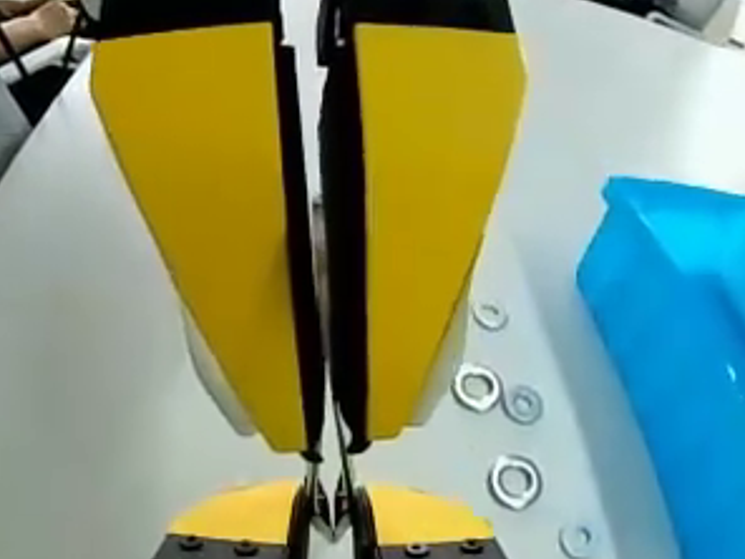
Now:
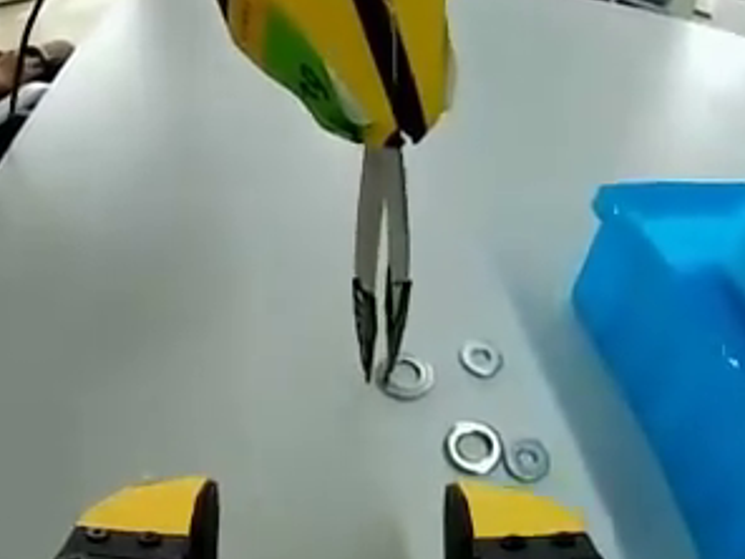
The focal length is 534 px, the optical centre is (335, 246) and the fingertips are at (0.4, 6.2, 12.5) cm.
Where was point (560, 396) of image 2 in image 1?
[556, 355]
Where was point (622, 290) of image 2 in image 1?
[622, 272]
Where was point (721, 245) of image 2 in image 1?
[719, 254]
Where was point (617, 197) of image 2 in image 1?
[625, 188]
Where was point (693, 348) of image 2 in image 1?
[680, 334]
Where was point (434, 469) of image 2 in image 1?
[443, 401]
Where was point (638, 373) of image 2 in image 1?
[627, 346]
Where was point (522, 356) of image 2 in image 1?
[526, 316]
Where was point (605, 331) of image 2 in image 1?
[601, 304]
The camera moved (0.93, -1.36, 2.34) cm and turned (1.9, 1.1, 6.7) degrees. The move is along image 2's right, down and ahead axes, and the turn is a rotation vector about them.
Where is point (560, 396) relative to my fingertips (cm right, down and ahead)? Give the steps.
In image 1: (556, 355)
Lens distortion: too large to triangulate
Depth by eye ≈ 17.3 cm
Right of the camera ≈ 8.0 cm
Down from the camera ≈ 5.3 cm
Offset = (right, down, depth) - fingertips = (8.0, 5.3, 17.3) - (0.4, 6.2, 12.5) = (7.6, -0.9, 4.8) cm
Would the fingertips close on that exact spot? no
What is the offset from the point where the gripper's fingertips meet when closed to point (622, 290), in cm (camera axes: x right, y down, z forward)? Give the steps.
In image 1: (622, 272)
Lens distortion: too large to triangulate
Depth by eye ≈ 17.1 cm
Right of the camera ≈ 10.3 cm
Down from the camera ≈ 1.6 cm
Offset = (right, down, depth) - fingertips = (10.3, 1.6, 17.1) - (0.4, 6.2, 12.5) = (9.9, -4.6, 4.6) cm
Would the fingertips close on that exact spot? no
